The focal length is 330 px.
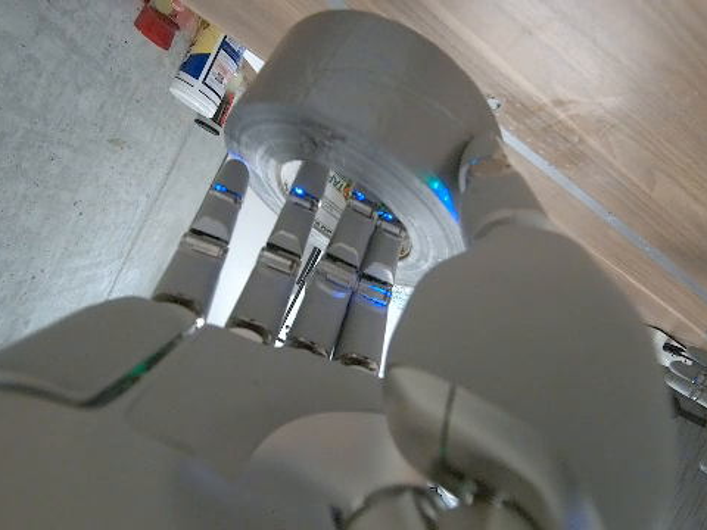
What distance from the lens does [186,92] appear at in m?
0.798

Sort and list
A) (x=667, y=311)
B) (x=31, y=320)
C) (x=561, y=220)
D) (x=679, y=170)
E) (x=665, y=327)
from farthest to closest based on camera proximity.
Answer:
(x=31, y=320) > (x=665, y=327) > (x=667, y=311) > (x=561, y=220) > (x=679, y=170)

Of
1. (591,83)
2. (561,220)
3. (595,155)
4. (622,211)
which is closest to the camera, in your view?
(591,83)

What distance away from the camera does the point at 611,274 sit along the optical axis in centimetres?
56.6

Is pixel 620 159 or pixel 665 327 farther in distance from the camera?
pixel 665 327

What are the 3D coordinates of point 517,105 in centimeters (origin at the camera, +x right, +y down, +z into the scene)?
(15.9, -14.3, 31.5)

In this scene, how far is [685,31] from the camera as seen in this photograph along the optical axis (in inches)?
7.30

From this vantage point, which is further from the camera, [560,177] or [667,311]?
[667,311]

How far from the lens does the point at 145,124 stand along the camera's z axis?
3.583 feet

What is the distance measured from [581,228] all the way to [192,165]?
174.4cm

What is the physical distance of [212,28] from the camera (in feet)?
2.563

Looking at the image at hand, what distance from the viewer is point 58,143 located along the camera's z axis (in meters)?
0.775

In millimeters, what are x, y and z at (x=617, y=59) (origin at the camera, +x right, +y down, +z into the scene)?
(181, -130, 221)

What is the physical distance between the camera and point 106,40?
768 mm

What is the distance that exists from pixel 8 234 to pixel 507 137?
3.398 ft

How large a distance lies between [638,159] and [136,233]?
5.429ft

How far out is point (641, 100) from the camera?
0.239 m

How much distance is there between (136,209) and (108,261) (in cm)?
21.5

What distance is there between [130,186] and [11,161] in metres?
0.536

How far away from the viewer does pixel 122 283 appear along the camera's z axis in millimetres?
1567

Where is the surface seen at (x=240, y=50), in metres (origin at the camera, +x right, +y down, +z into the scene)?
(-0.284, -0.500, 0.844)

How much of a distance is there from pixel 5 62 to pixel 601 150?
2.936ft

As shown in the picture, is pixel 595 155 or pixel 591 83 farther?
pixel 595 155
